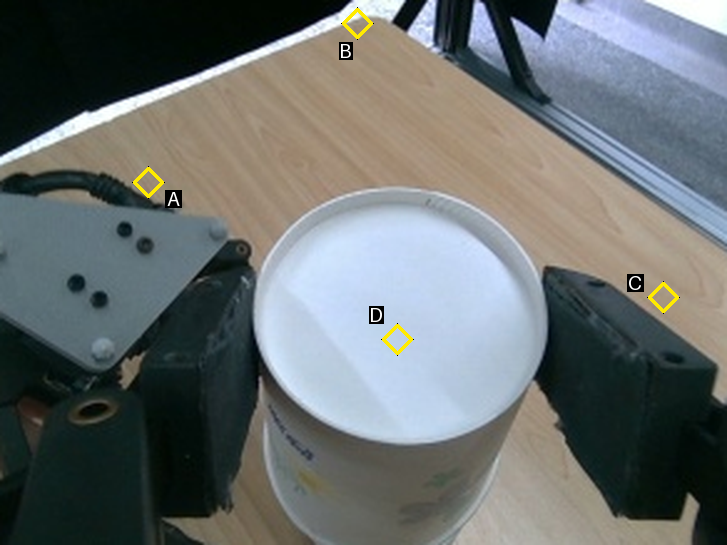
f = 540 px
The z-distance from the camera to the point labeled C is 0.379 m.
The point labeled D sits 0.089 m from the camera.
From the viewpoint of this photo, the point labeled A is 0.458 m away.
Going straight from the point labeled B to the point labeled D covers 0.581 m.
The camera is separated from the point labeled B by 0.595 m.
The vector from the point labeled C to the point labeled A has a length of 0.411 m.
